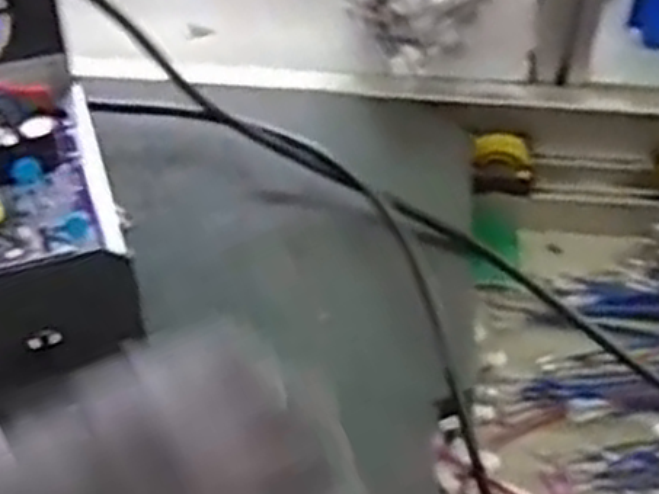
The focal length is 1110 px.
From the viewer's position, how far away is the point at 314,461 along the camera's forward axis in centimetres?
41.4

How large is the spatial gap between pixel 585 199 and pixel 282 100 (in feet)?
0.783

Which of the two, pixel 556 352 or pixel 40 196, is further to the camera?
pixel 556 352

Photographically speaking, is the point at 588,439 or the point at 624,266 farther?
the point at 624,266

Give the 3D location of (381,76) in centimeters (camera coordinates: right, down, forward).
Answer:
(4.0, -13.0, 83.7)

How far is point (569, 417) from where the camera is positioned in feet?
2.357

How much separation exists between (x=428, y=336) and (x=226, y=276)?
5.24 inches

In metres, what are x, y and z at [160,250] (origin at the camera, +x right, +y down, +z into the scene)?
(-0.107, 0.002, 0.715)

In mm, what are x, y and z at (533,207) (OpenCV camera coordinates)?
(154, -30, 831)

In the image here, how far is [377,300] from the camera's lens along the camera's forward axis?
2.242ft

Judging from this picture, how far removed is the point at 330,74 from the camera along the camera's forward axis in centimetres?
84.7

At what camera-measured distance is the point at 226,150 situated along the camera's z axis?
30.66 inches

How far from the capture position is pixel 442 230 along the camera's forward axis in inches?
28.57

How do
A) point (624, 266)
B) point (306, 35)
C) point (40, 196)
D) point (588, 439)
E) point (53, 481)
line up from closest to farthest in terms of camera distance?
1. point (53, 481)
2. point (40, 196)
3. point (588, 439)
4. point (624, 266)
5. point (306, 35)

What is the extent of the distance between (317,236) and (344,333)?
74 mm

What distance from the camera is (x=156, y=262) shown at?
708 mm

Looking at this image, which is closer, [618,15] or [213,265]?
[213,265]

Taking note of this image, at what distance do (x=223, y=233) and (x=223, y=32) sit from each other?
22.2 cm

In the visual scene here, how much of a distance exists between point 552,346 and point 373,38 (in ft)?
0.882

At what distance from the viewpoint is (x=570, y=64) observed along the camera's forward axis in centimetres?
81.2

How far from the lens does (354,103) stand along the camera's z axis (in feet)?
2.716

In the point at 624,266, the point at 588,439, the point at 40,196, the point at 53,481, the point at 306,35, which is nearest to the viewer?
the point at 53,481

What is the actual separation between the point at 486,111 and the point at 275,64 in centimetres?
16.7
